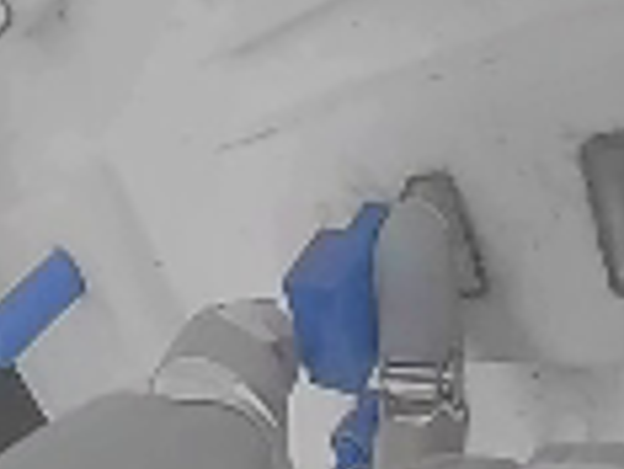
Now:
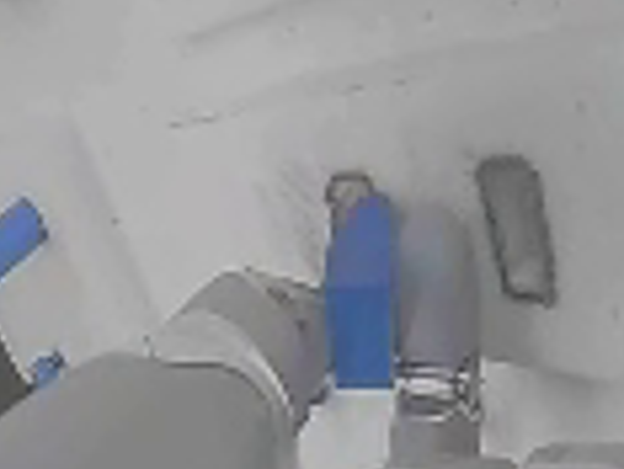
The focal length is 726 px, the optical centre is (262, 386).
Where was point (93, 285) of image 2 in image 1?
[135, 333]
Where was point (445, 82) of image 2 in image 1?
[540, 57]
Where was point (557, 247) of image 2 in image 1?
out of view
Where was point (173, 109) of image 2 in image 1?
[221, 132]
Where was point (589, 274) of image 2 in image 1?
out of view
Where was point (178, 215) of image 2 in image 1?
[229, 250]
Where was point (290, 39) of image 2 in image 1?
[354, 37]
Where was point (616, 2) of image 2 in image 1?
out of view
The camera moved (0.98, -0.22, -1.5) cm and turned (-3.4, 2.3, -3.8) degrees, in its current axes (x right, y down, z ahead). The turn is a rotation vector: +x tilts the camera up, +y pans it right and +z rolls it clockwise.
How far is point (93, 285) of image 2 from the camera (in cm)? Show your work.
Match in image 1: (135, 333)
Lens distortion: too large to triangulate
Depth ≈ 24.2 cm
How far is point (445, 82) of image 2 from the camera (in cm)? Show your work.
Match in image 1: (540, 57)
Lens distortion: too large to triangulate
Depth ≈ 11.3 cm
